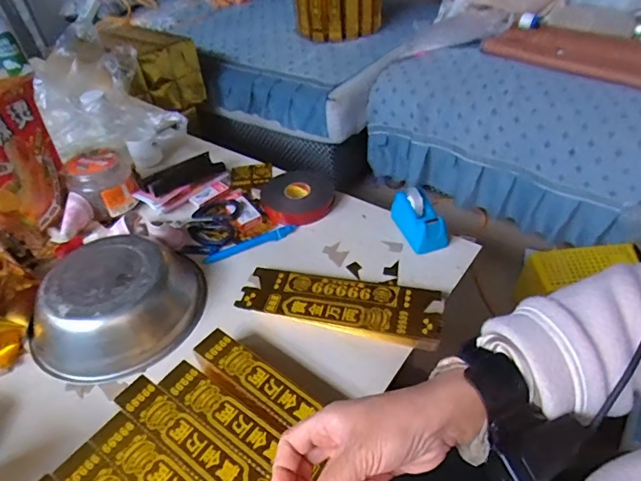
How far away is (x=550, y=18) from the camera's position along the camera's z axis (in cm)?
150.7

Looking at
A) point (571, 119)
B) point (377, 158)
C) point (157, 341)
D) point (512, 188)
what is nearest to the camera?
point (157, 341)

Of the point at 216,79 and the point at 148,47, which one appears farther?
the point at 216,79

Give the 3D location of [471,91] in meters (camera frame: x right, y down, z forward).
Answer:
(0.426, -0.421, 1.277)

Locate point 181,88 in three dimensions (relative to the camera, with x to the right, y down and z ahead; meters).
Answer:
(-0.446, -0.490, 1.466)

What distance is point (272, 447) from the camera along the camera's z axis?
473mm

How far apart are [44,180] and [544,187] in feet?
3.820

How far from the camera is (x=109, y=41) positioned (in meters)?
1.397

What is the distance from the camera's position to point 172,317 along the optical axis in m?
0.661

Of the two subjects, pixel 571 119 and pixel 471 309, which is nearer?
pixel 571 119

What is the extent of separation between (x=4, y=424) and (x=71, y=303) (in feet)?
0.533

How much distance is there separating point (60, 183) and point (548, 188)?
45.32 inches

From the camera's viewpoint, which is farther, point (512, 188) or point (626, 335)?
point (512, 188)

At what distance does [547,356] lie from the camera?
330mm

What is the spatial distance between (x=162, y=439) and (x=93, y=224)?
0.471m

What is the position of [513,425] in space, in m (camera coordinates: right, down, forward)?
(0.138, 0.132, 0.324)

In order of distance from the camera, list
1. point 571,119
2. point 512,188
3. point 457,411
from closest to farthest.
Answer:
1. point 457,411
2. point 571,119
3. point 512,188

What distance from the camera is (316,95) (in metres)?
1.358

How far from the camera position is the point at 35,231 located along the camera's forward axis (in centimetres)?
77.5

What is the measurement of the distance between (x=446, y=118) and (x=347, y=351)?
0.900 meters

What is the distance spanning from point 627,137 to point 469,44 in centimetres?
57.8

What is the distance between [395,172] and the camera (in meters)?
1.513

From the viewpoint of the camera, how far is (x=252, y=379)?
1.750ft
